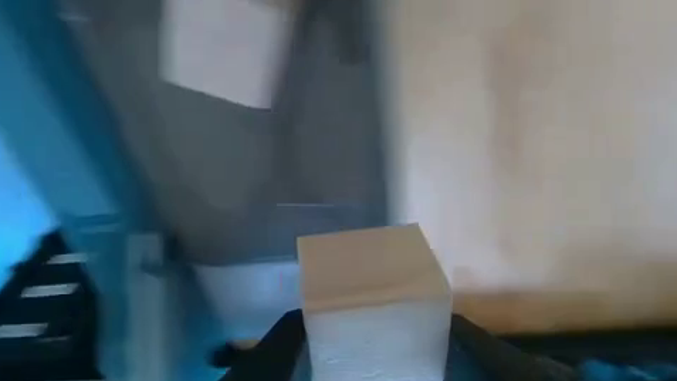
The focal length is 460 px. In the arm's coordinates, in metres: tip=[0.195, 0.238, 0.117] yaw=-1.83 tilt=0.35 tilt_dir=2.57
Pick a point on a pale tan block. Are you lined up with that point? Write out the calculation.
Pale tan block: at (369, 314)
Spot straight below the gripper: (381, 328)
Gap right in the picture ≈ -0.003 m
Gap up in the picture ≈ 0.016 m
Picture right, in the arm's axes = (cos(yaw), sin(yaw)) = (cos(-1.83), sin(-1.83)) = (-0.256, -0.967)
Picture up, in the arm's axes = (-sin(yaw), cos(yaw)) = (0.967, -0.256)
Move = gap right · picture right + gap up · picture up = -0.003 · (-0.256, -0.967) + 0.016 · (0.967, -0.256) = (0.016, -0.001) m
Target = tip + move = (0.195, 0.238) + (0.016, -0.001) = (0.211, 0.237) m
Distance to move = √(0.016² + (-0.001)²) = 0.016 m
Lined up (within 0.02 m)? 0.016 < 0.02, so yes
